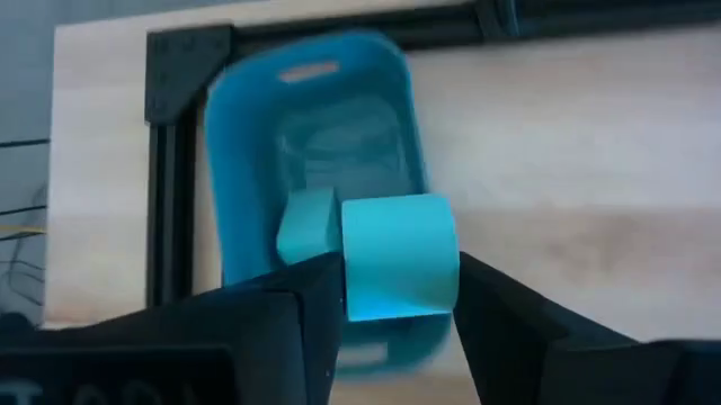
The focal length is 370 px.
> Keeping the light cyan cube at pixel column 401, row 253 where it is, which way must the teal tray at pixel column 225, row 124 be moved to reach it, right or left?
right
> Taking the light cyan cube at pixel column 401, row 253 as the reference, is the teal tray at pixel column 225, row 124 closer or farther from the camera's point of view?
farther
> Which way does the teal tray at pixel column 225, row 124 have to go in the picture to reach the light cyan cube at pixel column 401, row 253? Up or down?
down
